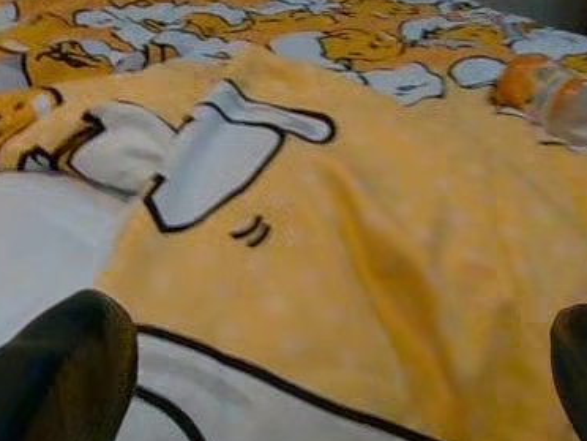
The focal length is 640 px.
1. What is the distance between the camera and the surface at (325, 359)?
About 31 cm.
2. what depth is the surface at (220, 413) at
Roughly 29 cm.
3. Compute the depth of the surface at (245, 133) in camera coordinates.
I'd say 42 cm.
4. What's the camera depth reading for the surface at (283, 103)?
Approximately 46 cm.
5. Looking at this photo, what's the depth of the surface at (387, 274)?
33 cm.
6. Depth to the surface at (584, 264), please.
32 cm from the camera.
